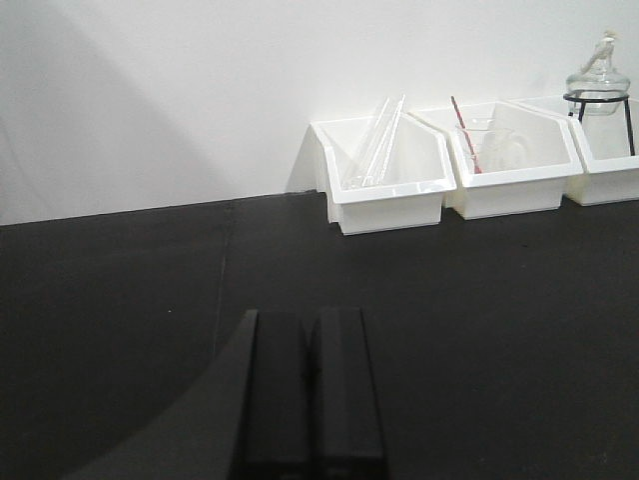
Work out how far the surface at (326, 400) is from the camera's viewpoint.
a: 51 mm
b: 21 mm
c: 33 mm
d: 80 mm
d: 80 mm
Give an estimate of the distance between the surface at (326, 400) and the surface at (22, 274).
a: 643 mm
b: 361 mm
c: 113 mm
d: 202 mm
a: 643 mm
how far apart the surface at (322, 292) and the surface at (586, 251)
a: 294 mm
b: 148 mm
a: 294 mm
What distance is there between the surface at (247, 81) and the surface at (289, 433)?
a: 6245 mm
b: 1497 mm
c: 733 mm
d: 3058 mm
c: 733 mm
